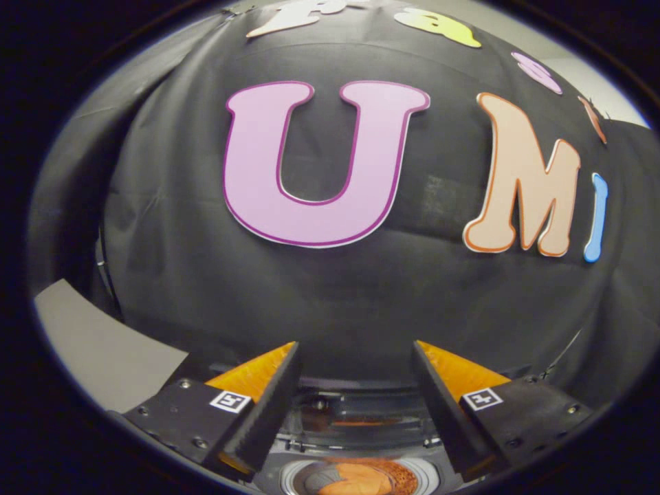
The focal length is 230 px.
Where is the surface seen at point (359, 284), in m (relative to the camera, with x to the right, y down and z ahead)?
(0.045, 0.066, 0.346)

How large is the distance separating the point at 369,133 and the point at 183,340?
25.69 inches

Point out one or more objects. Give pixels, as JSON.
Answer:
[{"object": "clear hinged lid", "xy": [357, 405]}, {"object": "clothes", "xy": [364, 479]}]

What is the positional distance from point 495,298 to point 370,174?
0.33 meters

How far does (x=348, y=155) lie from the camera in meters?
0.31

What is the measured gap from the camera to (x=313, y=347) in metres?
0.39

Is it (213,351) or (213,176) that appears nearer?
(213,176)

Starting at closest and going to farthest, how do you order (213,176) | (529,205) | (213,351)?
(529,205), (213,176), (213,351)

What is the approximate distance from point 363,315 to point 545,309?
0.42 meters

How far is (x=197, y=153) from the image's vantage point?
13.06 inches

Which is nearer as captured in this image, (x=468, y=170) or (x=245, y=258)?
(x=468, y=170)

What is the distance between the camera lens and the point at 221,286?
0.39 meters

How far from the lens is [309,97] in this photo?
11.23 inches

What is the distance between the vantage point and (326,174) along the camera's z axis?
0.32 metres

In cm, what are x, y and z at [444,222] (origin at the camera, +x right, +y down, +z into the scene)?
(16.7, -4.4, 30.1)

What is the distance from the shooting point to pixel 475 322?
0.34 m

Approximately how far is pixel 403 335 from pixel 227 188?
421 mm

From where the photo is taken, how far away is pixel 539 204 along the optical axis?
0.831 feet
